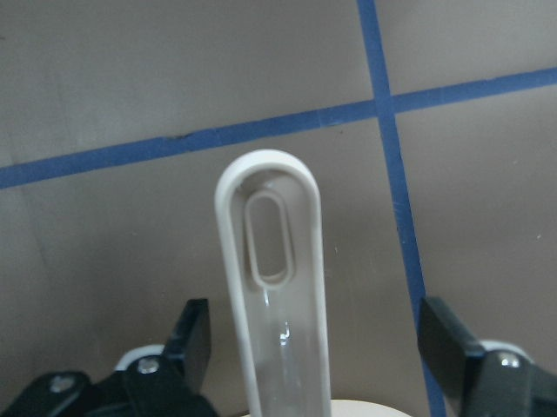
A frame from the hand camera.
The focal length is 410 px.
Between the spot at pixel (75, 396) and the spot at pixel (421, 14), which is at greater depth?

The spot at pixel (421, 14) sits farther back.

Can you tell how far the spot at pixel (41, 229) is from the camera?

Around 201 mm.

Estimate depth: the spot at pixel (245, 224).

About 207 mm.

